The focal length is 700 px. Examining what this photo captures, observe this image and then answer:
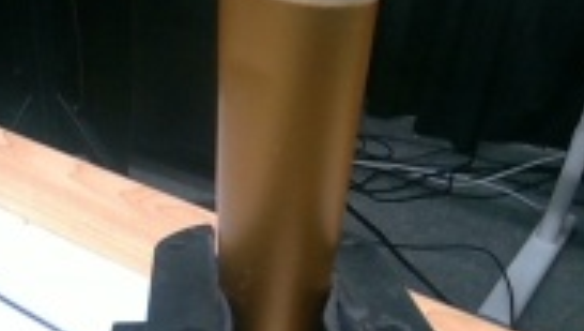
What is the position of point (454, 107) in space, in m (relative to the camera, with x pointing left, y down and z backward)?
(-0.446, -0.156, -2.066)

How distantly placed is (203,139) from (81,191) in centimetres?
119.6

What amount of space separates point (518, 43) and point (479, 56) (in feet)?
0.319

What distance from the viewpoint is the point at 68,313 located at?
0.324m

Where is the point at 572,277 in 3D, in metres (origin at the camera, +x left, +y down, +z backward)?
(-0.602, 0.248, -1.583)

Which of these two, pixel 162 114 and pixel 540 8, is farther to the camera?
pixel 540 8

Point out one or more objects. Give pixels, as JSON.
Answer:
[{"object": "brush", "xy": [293, 178]}]

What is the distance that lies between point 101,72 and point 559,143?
123.4 cm

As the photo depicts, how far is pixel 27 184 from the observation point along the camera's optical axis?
1.498 ft

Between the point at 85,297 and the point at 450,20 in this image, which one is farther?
the point at 450,20

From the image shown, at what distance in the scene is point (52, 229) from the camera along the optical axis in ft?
1.361

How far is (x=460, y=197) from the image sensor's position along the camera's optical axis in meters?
1.855

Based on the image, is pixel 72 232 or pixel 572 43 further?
pixel 572 43

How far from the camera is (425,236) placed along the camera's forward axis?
1.676 metres

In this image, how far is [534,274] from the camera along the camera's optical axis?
1537 millimetres

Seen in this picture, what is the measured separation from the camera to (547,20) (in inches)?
74.39

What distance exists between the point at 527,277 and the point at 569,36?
0.688 metres

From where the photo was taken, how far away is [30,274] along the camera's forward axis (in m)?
0.345
